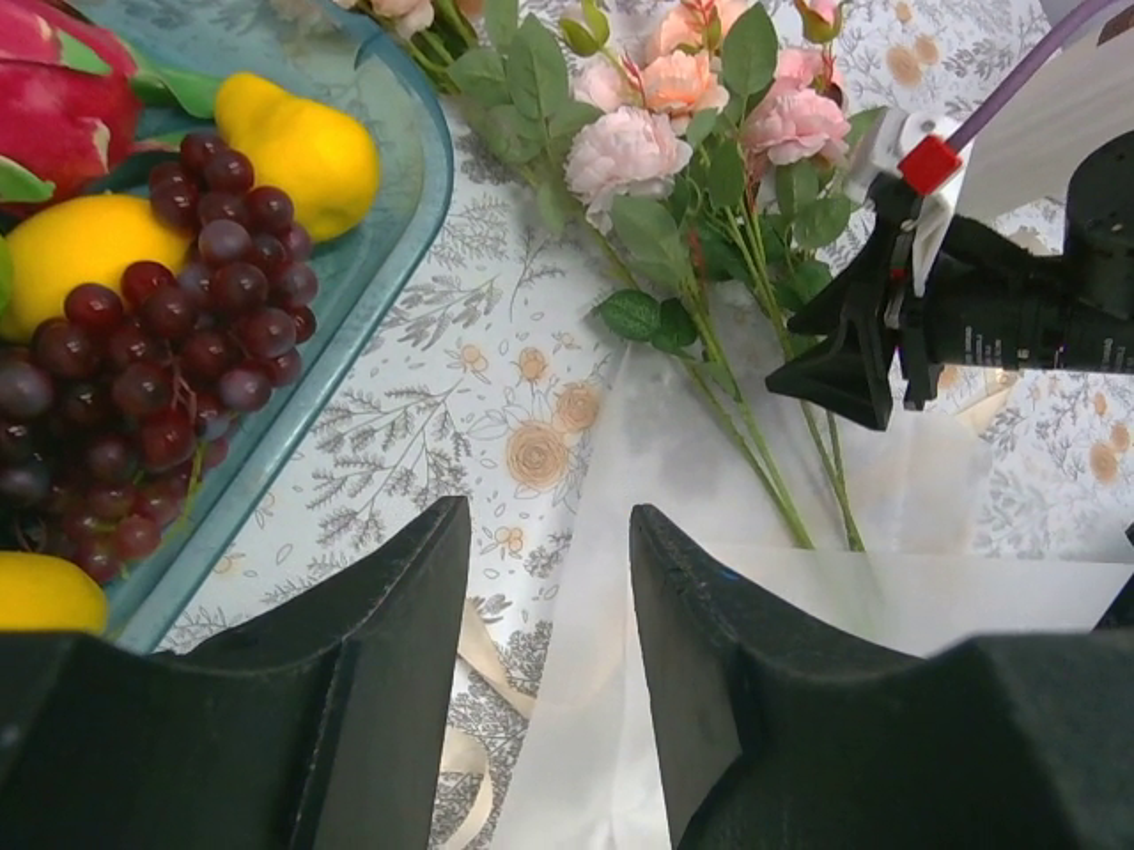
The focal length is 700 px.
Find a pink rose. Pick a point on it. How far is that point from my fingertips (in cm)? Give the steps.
Where the fingertips would meet: pixel (546, 515), depth ~ 14.9 cm
Pink rose: pixel (624, 154), depth ~ 38.2 cm
Forward = object depth - fingertip depth = 38.2 - 14.9 = 23.3 cm
Right of the fingertips ~ 4.1 cm
Down from the fingertips ~ -17.1 cm
Straight-line distance = sqrt(forward**2 + right**2 + down**2) = sqrt(23.3**2 + 4.1**2 + (-17.1)**2) = 29.2 cm
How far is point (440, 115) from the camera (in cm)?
32.9
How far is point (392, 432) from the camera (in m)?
0.386
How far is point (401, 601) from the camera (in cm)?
8.9
